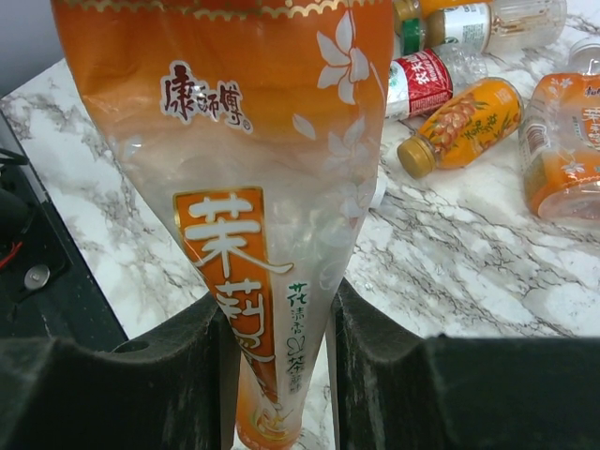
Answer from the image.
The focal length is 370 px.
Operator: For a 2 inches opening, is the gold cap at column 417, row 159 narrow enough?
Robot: yes
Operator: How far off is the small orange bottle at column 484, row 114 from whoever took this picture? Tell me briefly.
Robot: Estimated at 13.3 inches.
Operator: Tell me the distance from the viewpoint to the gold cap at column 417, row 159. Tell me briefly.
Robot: Somewhere near 14.0 inches.
